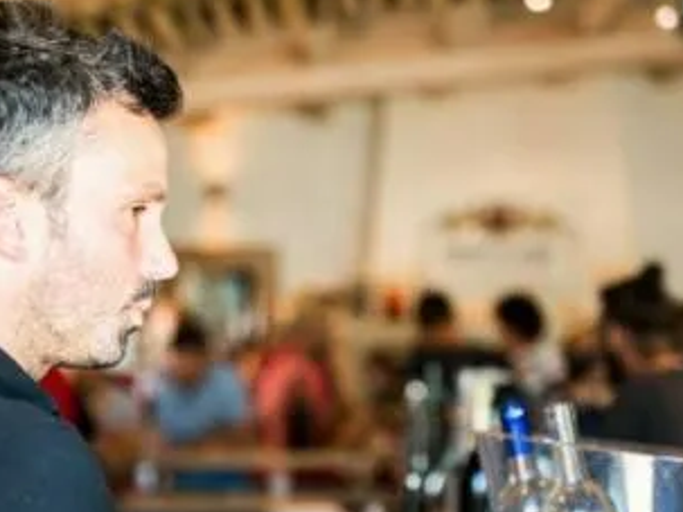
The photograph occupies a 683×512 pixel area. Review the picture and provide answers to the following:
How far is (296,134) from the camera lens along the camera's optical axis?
36.9ft

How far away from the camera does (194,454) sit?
6.81 meters

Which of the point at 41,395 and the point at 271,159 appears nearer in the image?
the point at 41,395

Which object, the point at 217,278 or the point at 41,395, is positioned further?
the point at 217,278

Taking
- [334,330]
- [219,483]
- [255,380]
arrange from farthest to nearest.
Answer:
[334,330]
[255,380]
[219,483]

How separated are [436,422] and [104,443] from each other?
267cm

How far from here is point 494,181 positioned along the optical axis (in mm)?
10953

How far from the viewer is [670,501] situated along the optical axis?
5.63ft

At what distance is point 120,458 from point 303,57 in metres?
4.18

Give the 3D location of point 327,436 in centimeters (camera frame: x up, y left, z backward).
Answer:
(-100, 8, -800)

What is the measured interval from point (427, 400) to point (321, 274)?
23.0 ft

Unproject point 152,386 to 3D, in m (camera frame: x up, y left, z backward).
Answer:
(-0.81, 1.18, -8.95)

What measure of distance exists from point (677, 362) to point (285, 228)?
6.93 meters

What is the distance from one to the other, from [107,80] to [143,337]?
9377 mm

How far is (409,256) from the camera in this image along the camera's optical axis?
1090 centimetres

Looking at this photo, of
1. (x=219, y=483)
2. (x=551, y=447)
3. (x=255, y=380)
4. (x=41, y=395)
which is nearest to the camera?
(x=41, y=395)

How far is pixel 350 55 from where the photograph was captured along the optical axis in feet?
32.5

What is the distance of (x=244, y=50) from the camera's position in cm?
961

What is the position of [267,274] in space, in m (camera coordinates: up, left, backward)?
(-0.14, 0.57, -10.99)

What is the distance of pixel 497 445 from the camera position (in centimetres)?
184

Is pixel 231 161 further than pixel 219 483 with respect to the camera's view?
Yes

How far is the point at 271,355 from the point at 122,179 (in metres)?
6.81

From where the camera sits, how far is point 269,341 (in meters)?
10.2
